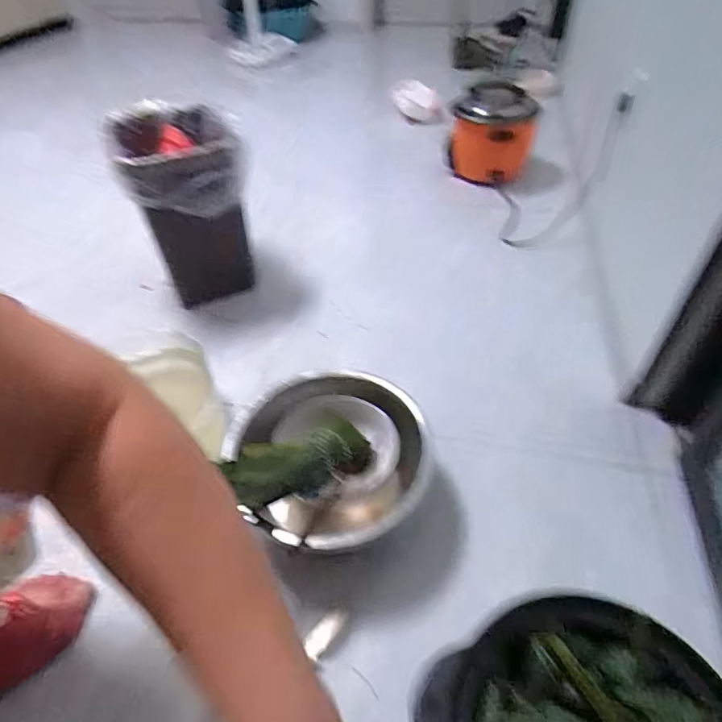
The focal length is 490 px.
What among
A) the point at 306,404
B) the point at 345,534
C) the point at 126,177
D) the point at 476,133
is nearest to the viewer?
the point at 345,534

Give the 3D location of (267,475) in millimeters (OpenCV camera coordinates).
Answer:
(-112, 137, 583)

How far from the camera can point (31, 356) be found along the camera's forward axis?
224 millimetres

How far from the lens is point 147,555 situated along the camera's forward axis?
0.728 ft

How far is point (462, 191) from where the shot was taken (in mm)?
1534

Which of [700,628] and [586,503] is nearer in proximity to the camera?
[700,628]

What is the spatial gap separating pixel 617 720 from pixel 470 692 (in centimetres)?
12.8

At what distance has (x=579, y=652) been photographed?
471 mm

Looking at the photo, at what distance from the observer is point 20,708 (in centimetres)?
51.7

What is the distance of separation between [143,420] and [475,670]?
15.76 inches

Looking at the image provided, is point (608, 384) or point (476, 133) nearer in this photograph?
point (608, 384)

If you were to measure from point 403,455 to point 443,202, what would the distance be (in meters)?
1.11

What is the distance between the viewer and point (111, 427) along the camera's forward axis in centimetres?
23.6

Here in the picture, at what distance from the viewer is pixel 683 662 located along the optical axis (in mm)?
444

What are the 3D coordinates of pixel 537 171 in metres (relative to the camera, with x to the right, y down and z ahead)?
(0.562, -0.603, 1.544)

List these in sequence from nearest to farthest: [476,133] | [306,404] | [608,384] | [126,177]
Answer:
1. [306,404]
2. [126,177]
3. [608,384]
4. [476,133]

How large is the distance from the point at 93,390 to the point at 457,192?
4.859 ft

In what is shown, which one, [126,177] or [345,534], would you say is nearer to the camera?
[345,534]

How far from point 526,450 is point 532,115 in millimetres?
1029

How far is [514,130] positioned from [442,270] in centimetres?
58.5

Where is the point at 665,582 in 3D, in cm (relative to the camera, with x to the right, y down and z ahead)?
(42.8, 31.2, 68.4)

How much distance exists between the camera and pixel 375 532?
0.56 metres

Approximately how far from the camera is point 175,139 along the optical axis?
0.94 meters
